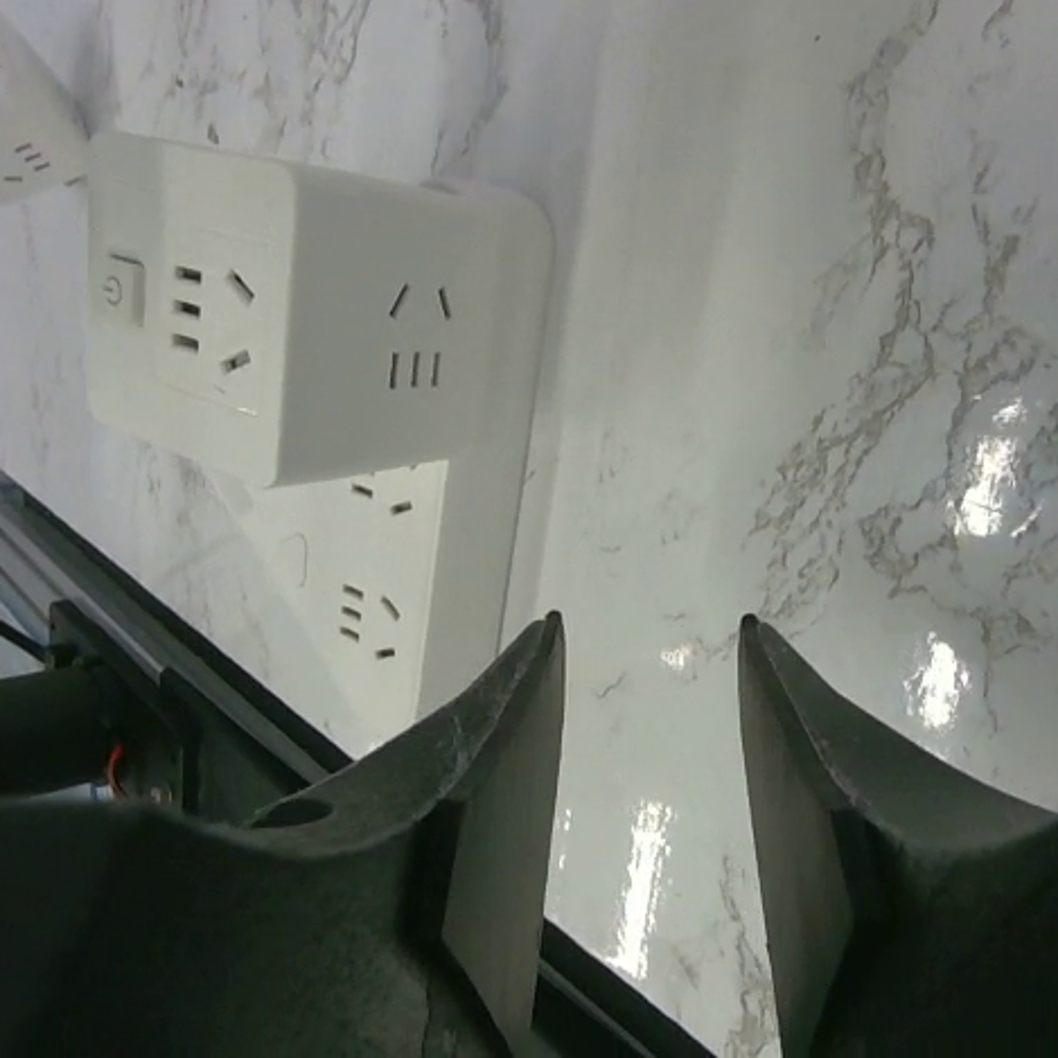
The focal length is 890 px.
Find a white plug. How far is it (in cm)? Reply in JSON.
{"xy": [16, 143], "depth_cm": 40.8}
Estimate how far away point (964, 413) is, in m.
0.16
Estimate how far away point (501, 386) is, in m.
0.22
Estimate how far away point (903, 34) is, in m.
0.16
